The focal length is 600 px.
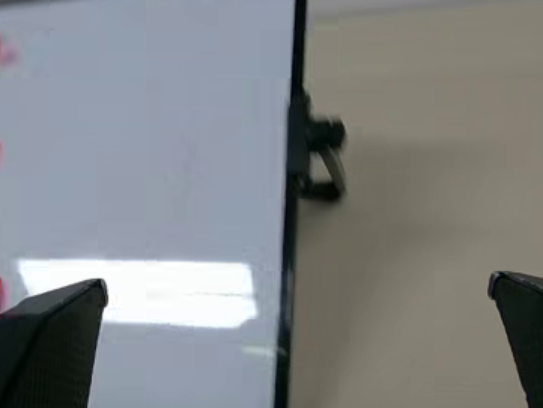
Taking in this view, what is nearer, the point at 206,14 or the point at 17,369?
the point at 17,369

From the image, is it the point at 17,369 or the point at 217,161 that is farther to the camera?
the point at 217,161

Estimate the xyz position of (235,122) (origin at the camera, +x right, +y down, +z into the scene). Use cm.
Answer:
(-1.5, -3.3, 24.7)

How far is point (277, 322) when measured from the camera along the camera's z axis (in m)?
0.217

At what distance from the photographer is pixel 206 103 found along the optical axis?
0.825 feet

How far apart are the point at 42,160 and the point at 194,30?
0.287 feet

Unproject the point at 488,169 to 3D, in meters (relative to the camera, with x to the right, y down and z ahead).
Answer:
(0.114, -0.018, 0.323)

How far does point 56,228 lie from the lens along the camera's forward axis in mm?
241

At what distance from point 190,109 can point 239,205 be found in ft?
0.162

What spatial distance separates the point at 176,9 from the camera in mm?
271

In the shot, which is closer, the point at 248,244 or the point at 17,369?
the point at 17,369

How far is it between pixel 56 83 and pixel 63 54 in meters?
0.015

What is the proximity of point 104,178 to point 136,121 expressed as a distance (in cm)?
2.9

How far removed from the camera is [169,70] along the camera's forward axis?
26.0cm

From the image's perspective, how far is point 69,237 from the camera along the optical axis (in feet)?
0.783

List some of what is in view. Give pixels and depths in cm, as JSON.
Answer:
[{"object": "board", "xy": [63, 187], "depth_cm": 24.7}]

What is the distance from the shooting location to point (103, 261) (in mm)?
233

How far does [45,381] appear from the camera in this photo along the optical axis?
2.81 inches
